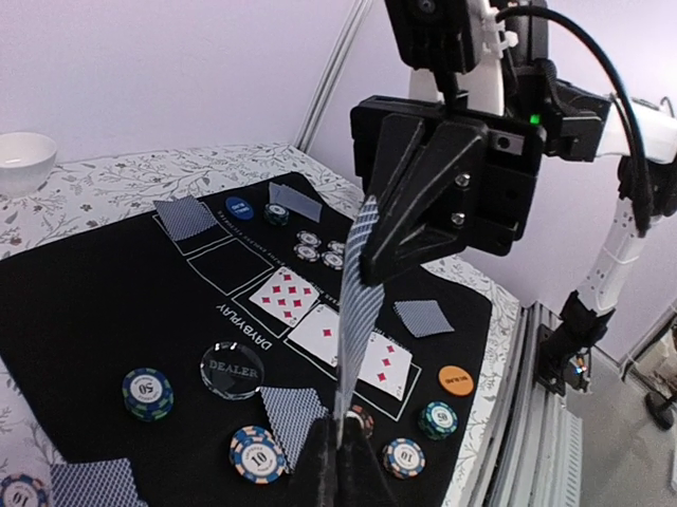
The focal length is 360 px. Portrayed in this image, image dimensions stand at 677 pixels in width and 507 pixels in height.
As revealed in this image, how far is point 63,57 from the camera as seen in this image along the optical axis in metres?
0.36

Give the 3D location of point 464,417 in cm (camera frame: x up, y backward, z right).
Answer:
(-19.9, -37.4, 15.2)

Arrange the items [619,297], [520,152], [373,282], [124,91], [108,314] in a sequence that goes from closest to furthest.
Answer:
[373,282], [520,152], [108,314], [124,91], [619,297]

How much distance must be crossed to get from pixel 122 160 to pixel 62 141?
0.385ft

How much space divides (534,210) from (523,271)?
0.478 feet

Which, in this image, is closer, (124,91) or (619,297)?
(124,91)

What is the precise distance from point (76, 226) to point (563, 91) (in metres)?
0.53

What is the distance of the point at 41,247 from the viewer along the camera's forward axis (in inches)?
11.50

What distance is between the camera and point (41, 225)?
0.34 m

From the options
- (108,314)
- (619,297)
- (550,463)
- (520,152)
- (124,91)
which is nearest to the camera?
(520,152)

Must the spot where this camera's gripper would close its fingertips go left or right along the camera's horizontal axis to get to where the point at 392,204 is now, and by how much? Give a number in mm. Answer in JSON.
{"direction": "right", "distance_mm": 21}

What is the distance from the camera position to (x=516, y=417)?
411mm

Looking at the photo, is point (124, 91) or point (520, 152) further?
point (124, 91)

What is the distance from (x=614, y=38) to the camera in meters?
0.51

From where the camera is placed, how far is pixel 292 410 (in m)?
0.30

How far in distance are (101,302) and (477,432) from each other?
0.43 metres

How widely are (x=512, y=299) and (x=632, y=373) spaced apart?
0.42 meters

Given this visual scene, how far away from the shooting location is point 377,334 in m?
0.44

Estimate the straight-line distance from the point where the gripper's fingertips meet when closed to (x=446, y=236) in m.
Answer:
0.11

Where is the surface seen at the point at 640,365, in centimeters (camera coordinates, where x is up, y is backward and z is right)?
(-30.3, -66.7, 79.0)

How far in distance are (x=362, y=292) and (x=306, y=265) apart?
0.38 meters

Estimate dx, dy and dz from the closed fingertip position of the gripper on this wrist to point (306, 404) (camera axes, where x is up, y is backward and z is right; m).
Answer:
(-0.094, -0.224, -0.028)

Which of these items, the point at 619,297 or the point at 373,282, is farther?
the point at 619,297

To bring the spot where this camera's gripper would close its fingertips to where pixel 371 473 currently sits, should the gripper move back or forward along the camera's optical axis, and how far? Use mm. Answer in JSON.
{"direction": "back", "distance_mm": 30}

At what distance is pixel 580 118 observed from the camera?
20.3 centimetres

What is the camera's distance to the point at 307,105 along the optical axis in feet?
2.96

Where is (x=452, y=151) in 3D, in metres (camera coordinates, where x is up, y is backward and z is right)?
(0.040, -0.140, 0.048)
